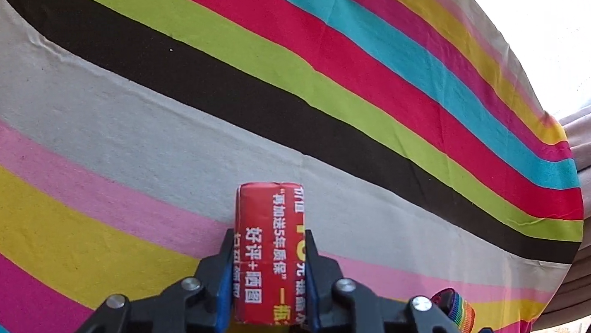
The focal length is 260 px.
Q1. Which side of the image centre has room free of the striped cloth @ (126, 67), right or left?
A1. right

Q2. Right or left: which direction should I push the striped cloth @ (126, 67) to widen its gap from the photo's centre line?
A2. left

